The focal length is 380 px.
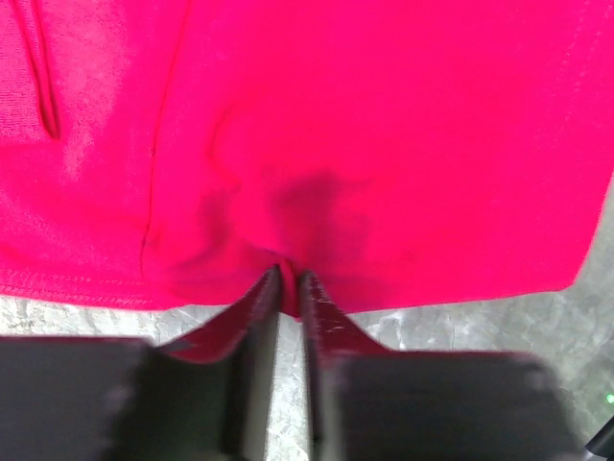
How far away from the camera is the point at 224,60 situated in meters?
0.12

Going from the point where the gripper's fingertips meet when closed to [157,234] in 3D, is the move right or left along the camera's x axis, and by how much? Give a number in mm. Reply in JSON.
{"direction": "left", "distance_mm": 51}

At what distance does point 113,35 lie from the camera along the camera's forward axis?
121 millimetres

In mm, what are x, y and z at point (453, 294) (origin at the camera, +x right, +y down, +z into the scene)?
(59, 25, 150)

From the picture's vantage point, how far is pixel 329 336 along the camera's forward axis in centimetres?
8.2

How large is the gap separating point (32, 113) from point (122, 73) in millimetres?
36

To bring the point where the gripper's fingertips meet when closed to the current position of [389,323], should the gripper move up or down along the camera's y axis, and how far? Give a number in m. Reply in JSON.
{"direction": "down", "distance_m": 0.021}

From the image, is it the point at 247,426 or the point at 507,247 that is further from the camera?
the point at 507,247

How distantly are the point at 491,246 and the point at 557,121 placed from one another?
48 mm

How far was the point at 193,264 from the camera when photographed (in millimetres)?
149

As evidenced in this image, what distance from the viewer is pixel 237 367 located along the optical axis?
0.06 meters

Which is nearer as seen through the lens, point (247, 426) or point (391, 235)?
point (247, 426)

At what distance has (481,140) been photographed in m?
0.13

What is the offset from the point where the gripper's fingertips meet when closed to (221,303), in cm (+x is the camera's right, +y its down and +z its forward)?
(-2.9, 1.2, 0.7)

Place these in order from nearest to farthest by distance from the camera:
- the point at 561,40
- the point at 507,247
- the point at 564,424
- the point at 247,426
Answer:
the point at 564,424
the point at 247,426
the point at 561,40
the point at 507,247

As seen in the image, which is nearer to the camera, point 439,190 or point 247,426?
point 247,426

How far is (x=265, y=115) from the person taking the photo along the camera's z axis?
0.424ft

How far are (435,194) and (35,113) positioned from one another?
0.472 ft

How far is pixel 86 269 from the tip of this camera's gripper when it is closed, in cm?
8.3

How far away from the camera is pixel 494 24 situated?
0.12m

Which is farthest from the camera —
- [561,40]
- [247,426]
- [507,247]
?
[507,247]

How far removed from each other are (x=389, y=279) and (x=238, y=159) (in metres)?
0.07

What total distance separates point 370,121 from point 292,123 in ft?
0.09

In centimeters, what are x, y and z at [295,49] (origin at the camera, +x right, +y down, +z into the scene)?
(-0.3, -5.9, 12.1)

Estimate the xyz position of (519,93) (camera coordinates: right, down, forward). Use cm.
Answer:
(7.1, -4.6, 12.3)

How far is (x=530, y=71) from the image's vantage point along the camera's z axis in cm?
12.1

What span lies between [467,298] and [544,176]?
0.05 meters
